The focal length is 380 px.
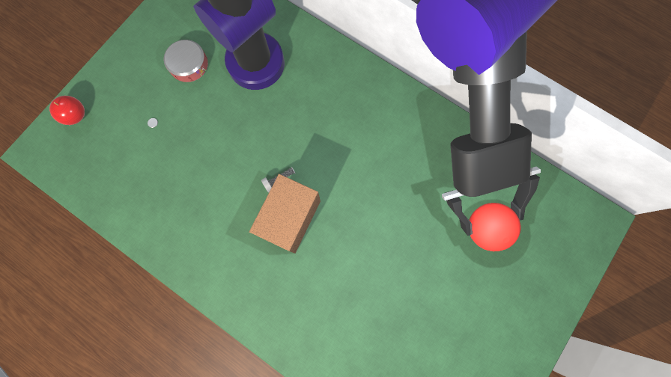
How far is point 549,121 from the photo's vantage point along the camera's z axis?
2.327 feet

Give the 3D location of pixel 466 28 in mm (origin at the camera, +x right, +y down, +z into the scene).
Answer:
(119, -145, 348)

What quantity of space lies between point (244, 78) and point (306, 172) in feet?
0.772

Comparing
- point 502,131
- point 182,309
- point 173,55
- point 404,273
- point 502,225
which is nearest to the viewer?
point 502,131

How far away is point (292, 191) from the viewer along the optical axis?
0.680m

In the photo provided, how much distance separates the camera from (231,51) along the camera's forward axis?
0.680m

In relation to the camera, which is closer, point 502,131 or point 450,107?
point 502,131

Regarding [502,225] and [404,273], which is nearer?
[502,225]

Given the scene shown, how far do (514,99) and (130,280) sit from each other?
5.259 feet

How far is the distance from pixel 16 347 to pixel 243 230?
1.489 meters

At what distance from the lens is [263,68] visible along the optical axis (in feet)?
2.627

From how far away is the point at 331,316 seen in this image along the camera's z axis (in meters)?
0.731

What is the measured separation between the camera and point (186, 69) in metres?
0.801

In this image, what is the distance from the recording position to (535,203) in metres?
0.776

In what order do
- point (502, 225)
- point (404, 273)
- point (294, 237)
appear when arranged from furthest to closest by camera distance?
1. point (404, 273)
2. point (294, 237)
3. point (502, 225)

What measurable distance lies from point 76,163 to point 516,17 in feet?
2.753

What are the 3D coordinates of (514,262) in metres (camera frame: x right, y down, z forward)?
(0.352, 0.146, 0.751)

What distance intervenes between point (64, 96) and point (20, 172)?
18.4 centimetres

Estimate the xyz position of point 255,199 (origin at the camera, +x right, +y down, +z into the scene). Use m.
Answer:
(-0.162, 0.022, 0.779)

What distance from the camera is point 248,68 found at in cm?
78.7

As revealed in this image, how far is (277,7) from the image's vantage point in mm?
870

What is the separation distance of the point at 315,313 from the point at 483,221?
1.264 feet
